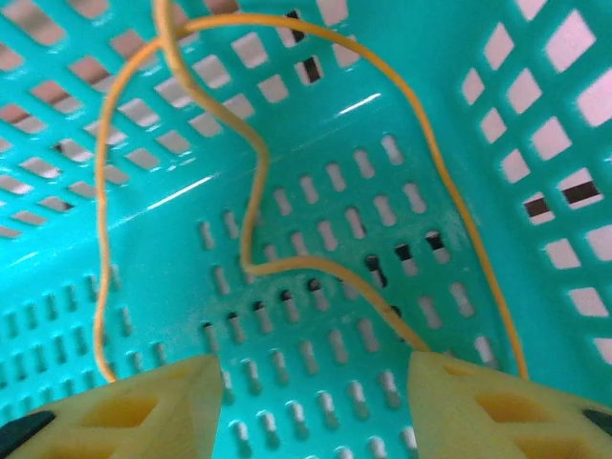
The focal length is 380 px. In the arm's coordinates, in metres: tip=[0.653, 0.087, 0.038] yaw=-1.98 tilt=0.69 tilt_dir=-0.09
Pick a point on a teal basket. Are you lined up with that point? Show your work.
Teal basket: at (511, 76)
Spot straight below the gripper: (327, 363)
Error right in the picture ~ 0.050 m
Error up in the picture ~ 0.068 m
Picture right, in the arm's axes = (cos(yaw), sin(yaw)) = (cos(-1.98), sin(-1.98)) = (-0.398, -0.917)
Picture up, in the arm's axes = (-sin(yaw), cos(yaw)) = (0.917, -0.398)
Move = error right * picture right + error up * picture up = 0.050 * (-0.398, -0.917) + 0.068 * (0.917, -0.398) = (0.042, -0.073) m
Target = tip + move = (0.653, 0.087) + (0.042, -0.073) = (0.695, 0.014) m
Distance to move = sqrt(0.042**2 + (-0.073)**2) = 0.084 m
Lined up (within 0.02 m)? 0.084 >= 0.02, so no
